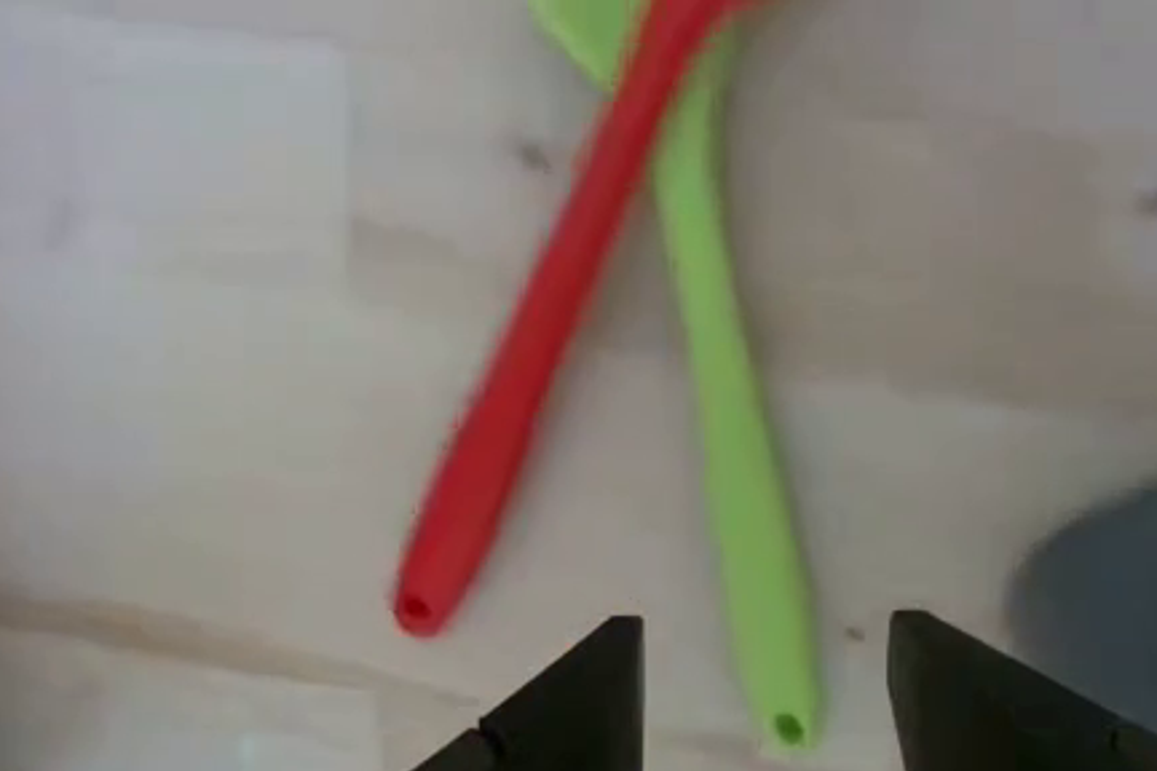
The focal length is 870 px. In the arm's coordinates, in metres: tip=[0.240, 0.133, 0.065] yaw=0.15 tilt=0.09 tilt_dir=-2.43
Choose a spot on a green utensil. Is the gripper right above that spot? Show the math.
Green utensil: pixel (727, 483)
Going straight down, the gripper lands at: (756, 443)
Error right in the image ≈ -0.006 m
Error up in the image ≈ -0.009 m
Image right, in the arm's axes = (cos(yaw), sin(yaw)) = (cos(0.15), sin(0.15)) = (0.989, 0.149)
Image up, in the arm's axes = (-sin(yaw), cos(yaw)) = (-0.149, 0.989)
Move = error right × image right + error up × image up = -0.006 × (0.989, 0.149) + (-0.009) × (-0.149, 0.989) = (-0.005, -0.010) m
Target = tip + move = (0.240, 0.133) + (-0.005, -0.010) = (0.235, 0.123) m
Length of the move = √((-0.005)² + (-0.010)²) = 0.011 m
Lined up (within 0.02 m)? 0.011 < 0.02, so yes
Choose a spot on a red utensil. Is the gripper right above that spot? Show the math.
Red utensil: pixel (545, 338)
Going straight down, the gripper lands at: (756, 443)
Error right in the image ≈ -0.042 m
Error up in the image ≈ 0.022 m
Image right, in the arm's axes = (cos(yaw), sin(yaw)) = (cos(0.15), sin(0.15)) = (0.989, 0.149)
Image up, in the arm's axes = (-sin(yaw), cos(yaw)) = (-0.149, 0.989)
Move = error right × image right + error up × image up = -0.042 × (0.989, 0.149) + 0.022 × (-0.149, 0.989) = (-0.045, 0.015) m
Target = tip + move = (0.240, 0.133) + (-0.045, 0.015) = (0.195, 0.148) m
Length of the move = √((-0.045)² + 0.015²) = 0.047 m
Lined up (within 0.02 m)? 0.047 ≥ 0.02, so no
